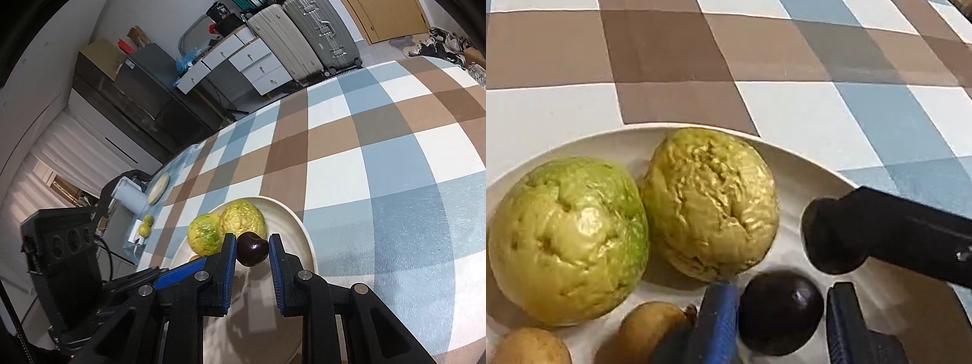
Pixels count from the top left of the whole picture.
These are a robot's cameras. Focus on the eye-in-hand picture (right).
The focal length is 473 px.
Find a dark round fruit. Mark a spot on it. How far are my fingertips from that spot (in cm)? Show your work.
Where the fingertips would meet: pixel (782, 296), depth ≈ 13.1 cm
Dark round fruit: pixel (781, 316), depth ≈ 12.3 cm
Ahead = object depth - fingertip depth = 12.3 - 13.1 = -0.8 cm
Right of the fingertips ≈ 0.0 cm
Down from the fingertips ≈ 0.4 cm
Total distance = √(ahead² + right² + down²) = √((-0.8)² + 0.0² + 0.4²) = 0.9 cm
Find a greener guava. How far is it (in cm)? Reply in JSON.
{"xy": [568, 242], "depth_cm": 10.9}
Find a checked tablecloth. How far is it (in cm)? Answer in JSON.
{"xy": [488, 38], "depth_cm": 20.1}
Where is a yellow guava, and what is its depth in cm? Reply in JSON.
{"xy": [712, 202], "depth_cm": 13.8}
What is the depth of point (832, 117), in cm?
26.1
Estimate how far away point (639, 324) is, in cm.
12.3
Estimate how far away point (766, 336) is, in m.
0.124
